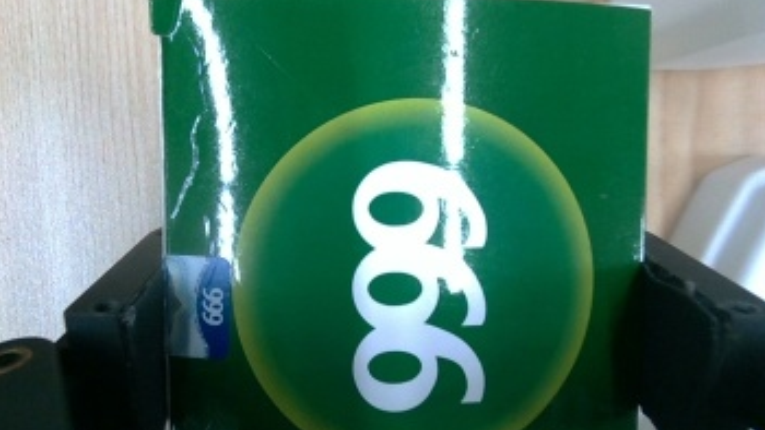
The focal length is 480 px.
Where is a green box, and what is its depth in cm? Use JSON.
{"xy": [405, 129], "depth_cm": 7.2}
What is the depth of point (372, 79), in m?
0.071
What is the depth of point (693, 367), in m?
0.068
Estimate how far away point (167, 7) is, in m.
0.069
